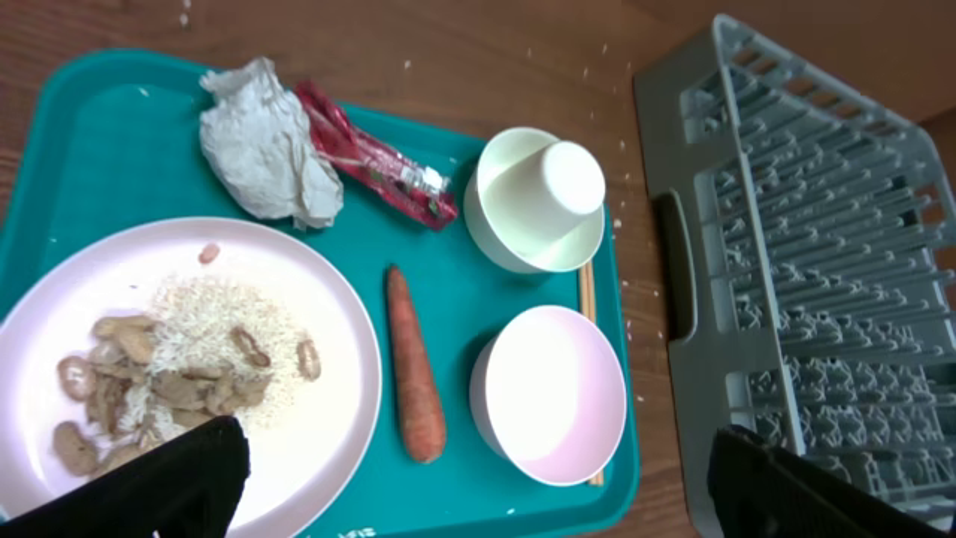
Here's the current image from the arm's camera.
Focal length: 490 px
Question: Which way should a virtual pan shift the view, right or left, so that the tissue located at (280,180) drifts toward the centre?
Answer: left

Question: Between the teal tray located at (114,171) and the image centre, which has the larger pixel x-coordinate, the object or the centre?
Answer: the centre

